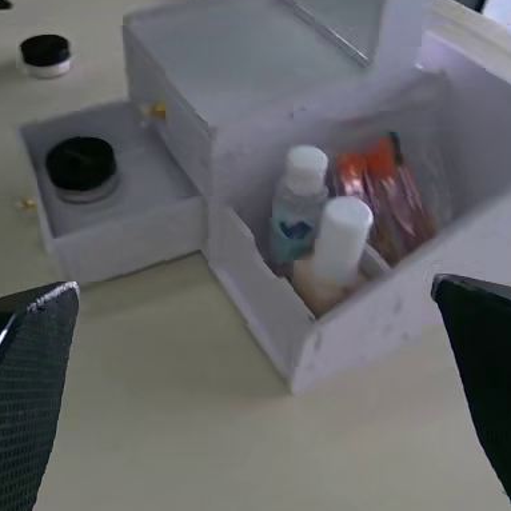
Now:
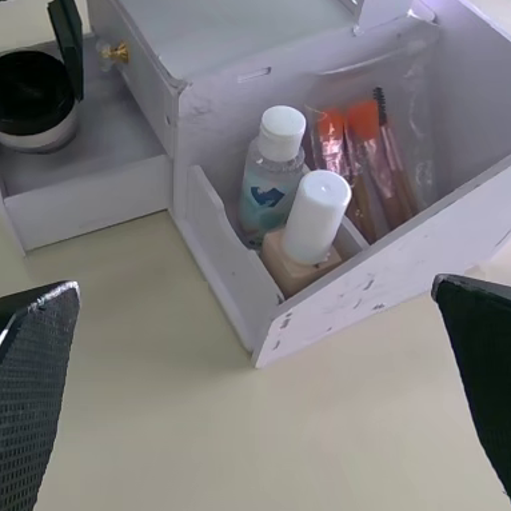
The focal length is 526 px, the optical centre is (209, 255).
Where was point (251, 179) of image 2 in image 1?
[280, 215]
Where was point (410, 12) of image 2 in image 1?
[416, 65]
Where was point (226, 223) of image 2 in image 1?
[257, 254]
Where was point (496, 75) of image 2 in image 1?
[501, 114]
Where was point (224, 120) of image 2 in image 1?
[253, 163]
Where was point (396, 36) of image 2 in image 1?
[406, 87]
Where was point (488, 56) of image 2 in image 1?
[492, 99]
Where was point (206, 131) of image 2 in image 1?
[237, 173]
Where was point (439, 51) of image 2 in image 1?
[447, 98]
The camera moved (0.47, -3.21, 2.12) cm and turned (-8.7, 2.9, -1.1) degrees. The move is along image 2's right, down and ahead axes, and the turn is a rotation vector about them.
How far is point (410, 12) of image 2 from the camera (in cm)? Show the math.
In image 1: (416, 65)
Lens distortion: small
Corrected for the turn = (416, 65) rotated by (8.7, -2.9, 1.1) degrees = (403, -22)
Shift in y = -22 − 12 = -34 px
Pixels from centre = -22 − 255 = -277 px
Depth = (focal length × move down − pixels from centre × move ahead) ÷ shift = (526 × (-3.21) − (-277) × 2.12) ÷ (-34) = (-1688.46 − (-587.24)) ÷ (-34) = -1101.22 ÷ (-34) = 32.4 cm
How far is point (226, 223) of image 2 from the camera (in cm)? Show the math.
In image 1: (257, 254)
Lens distortion: small
Corrected for the turn = (257, 254) rotated by (8.7, -2.9, 1.1) degrees = (231, 174)
Shift in y = 174 − 223 = -49 px
Pixels from centre = 174 − 255 = -81 px
Depth = (focal length × move down − pixels from centre × move ahead) ÷ shift = (526 × (-3.21) − (-81) × 2.12) ÷ (-49) = (-1688.46 − (-171.72)) ÷ (-49) = -1516.74 ÷ (-49) = 31.0 cm
